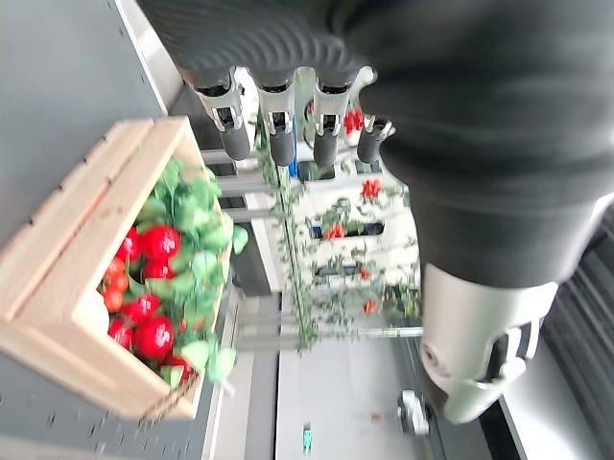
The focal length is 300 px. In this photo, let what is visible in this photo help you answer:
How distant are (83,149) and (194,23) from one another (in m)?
0.38

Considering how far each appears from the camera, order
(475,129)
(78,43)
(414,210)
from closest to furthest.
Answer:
(475,129) < (414,210) < (78,43)

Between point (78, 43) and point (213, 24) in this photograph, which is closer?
point (213, 24)

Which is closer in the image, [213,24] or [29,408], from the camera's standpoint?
[213,24]

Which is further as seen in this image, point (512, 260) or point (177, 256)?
point (177, 256)

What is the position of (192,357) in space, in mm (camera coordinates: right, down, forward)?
(-134, 122, 332)

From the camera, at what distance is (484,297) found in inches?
2.59

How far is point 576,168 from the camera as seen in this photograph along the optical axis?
49mm

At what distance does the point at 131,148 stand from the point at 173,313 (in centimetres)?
19.9

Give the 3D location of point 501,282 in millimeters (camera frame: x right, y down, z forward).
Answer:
(39, 7, 63)

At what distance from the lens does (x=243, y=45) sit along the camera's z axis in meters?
0.07

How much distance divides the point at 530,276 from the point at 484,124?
0.03m

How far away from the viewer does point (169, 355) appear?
34.3 cm

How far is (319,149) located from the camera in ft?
0.58

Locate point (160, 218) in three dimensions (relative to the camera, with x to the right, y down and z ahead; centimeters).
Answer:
(-19.1, -3.5, 37.6)

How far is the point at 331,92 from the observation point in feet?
0.43

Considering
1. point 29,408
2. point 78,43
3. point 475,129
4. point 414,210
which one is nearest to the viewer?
point 475,129

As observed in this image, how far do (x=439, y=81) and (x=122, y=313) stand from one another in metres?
0.36

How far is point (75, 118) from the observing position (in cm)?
34.1

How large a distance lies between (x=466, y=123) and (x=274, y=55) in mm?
46

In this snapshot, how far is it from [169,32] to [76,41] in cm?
42.3

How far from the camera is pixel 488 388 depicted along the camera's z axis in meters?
0.08

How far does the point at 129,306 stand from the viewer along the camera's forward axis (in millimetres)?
323
